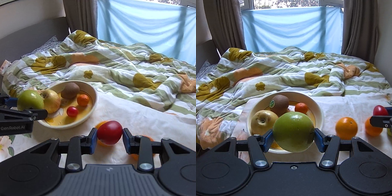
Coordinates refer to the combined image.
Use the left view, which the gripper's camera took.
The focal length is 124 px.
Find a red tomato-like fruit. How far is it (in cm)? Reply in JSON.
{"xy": [110, 134], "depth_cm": 13.0}
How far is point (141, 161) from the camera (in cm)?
6.3
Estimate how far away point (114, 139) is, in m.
0.131
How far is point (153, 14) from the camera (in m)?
1.048
